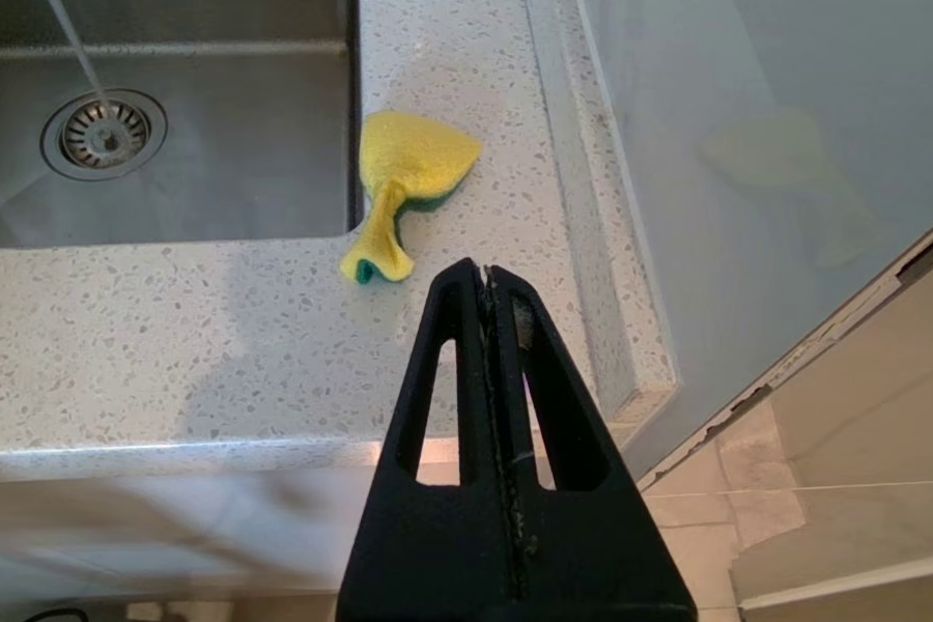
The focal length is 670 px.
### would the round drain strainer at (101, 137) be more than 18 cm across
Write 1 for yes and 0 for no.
0

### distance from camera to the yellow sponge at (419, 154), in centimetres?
29.5

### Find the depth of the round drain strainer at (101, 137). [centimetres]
61.7

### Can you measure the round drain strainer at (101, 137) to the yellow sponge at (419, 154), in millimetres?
447

